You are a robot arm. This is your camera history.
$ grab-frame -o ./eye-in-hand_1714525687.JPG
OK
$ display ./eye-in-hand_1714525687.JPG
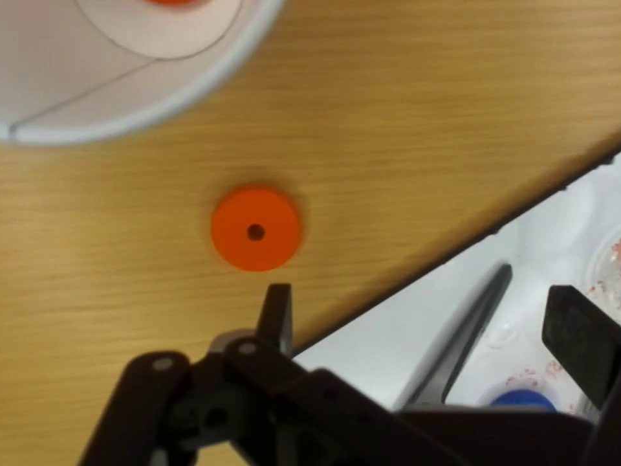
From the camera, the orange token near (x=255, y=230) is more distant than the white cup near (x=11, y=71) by 0.10 meters.
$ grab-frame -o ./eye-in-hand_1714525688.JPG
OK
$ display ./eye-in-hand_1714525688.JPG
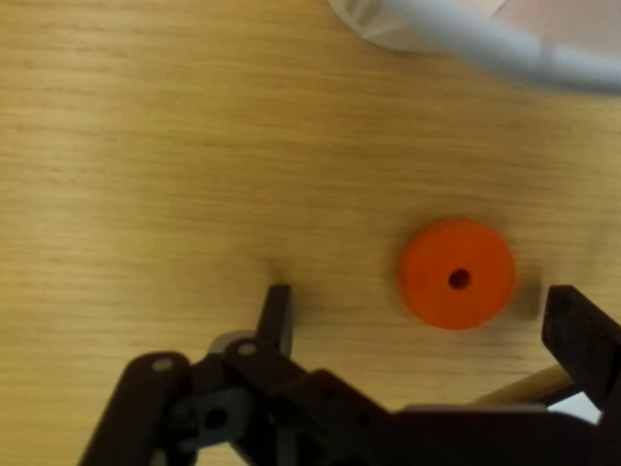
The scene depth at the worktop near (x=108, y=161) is 0.15 meters.
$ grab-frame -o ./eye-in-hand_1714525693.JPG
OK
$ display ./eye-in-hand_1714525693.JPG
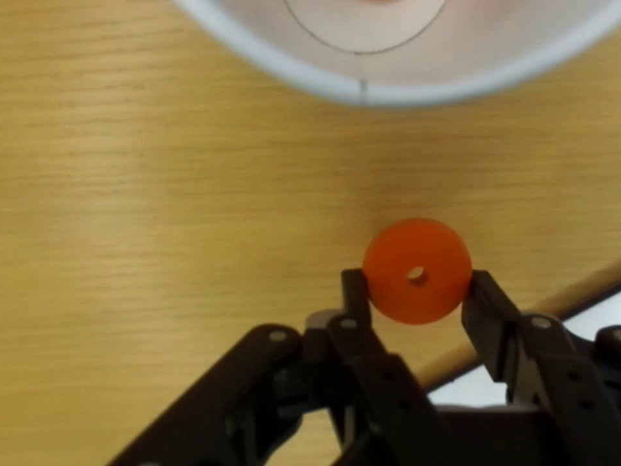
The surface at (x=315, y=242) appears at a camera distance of 0.19 meters.
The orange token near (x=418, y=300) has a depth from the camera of 0.16 meters.
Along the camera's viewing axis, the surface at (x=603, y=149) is 0.17 meters out.
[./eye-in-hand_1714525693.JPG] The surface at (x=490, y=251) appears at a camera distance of 0.19 meters.
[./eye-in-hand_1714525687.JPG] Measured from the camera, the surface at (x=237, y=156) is 0.19 meters away.
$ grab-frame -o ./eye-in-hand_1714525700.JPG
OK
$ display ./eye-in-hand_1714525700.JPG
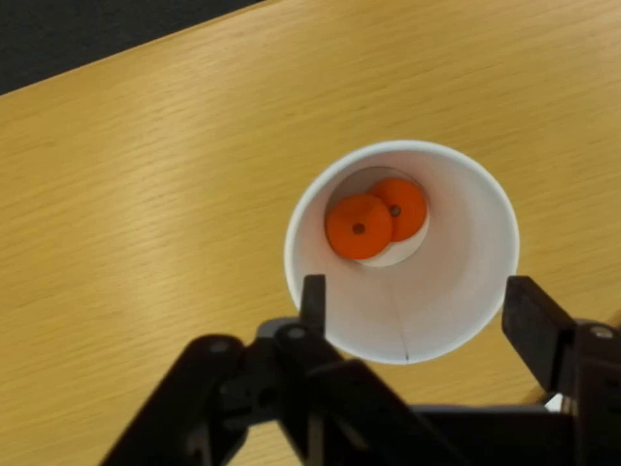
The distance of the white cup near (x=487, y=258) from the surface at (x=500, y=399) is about 0.15 meters.
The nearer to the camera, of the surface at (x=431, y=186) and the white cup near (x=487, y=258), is the white cup near (x=487, y=258).
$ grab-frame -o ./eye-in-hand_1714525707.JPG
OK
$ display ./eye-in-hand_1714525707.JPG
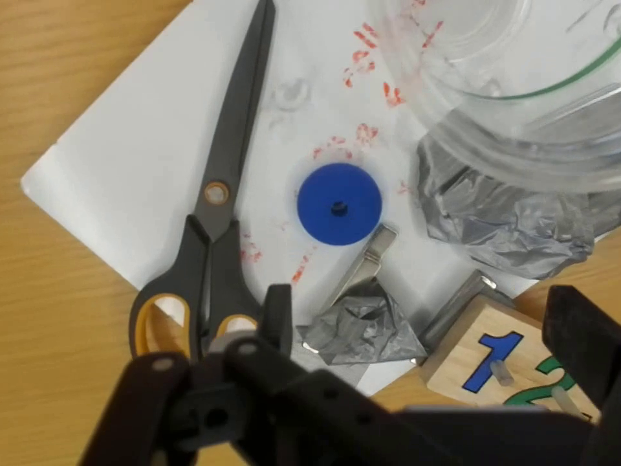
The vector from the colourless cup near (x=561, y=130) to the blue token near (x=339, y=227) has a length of 0.10 meters.
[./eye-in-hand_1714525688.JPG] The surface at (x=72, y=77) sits 0.14 meters from the camera.
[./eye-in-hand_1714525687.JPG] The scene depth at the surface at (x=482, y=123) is 0.19 meters.
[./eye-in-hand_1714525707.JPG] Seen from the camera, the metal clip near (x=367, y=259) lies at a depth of 0.22 meters.
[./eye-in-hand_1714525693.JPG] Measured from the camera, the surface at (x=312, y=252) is 0.19 meters away.
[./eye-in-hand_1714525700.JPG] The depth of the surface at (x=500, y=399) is 0.30 meters.
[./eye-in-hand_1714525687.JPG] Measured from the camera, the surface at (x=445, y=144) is 0.20 meters away.
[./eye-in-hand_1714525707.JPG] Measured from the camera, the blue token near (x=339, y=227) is 0.21 meters away.
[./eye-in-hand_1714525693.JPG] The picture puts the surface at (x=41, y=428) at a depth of 0.22 meters.
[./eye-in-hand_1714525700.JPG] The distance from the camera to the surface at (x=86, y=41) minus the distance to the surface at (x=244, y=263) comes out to 0.98 meters.
